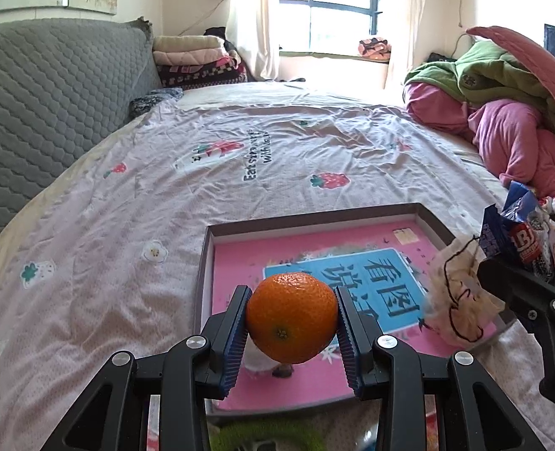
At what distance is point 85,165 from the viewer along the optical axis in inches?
21.67

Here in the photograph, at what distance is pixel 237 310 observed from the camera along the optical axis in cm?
9.8

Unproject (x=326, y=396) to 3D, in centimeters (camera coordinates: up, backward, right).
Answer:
(-13.8, -17.3, 3.7)

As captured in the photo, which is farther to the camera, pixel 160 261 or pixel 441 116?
pixel 441 116

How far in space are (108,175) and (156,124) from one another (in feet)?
1.09

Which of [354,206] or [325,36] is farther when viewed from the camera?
[325,36]

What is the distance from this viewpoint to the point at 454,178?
0.47 m

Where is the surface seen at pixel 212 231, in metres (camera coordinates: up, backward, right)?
(-0.007, -0.323, -0.082)

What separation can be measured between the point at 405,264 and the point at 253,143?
442mm

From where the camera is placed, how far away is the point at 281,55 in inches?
91.80

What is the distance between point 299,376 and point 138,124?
892 mm

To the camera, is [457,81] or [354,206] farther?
[457,81]

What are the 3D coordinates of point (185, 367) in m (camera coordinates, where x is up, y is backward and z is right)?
(-0.042, -0.065, -0.028)

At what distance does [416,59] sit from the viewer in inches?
87.91

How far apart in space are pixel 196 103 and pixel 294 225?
101.5 centimetres

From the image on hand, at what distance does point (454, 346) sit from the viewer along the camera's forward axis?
18.6 centimetres

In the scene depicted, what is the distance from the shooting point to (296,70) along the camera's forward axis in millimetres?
2435

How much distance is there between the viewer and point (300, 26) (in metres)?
2.62

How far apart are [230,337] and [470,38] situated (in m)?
3.74

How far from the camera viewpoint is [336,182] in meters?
0.46

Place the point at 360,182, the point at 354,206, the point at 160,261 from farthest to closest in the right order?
the point at 360,182 → the point at 354,206 → the point at 160,261

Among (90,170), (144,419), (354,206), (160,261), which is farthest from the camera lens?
(90,170)

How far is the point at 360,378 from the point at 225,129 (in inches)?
27.71
